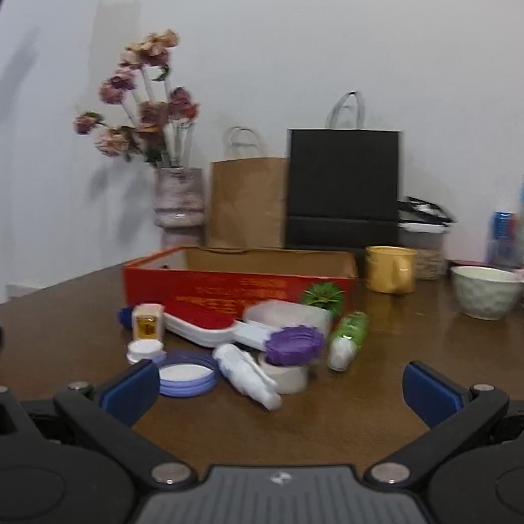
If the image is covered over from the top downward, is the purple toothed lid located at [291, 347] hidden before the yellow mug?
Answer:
no
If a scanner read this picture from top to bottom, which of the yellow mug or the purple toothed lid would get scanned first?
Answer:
the yellow mug
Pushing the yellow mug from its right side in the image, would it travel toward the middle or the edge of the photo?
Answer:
the middle
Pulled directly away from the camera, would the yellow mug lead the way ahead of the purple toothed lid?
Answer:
yes
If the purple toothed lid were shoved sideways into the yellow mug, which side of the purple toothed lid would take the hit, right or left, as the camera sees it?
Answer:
right
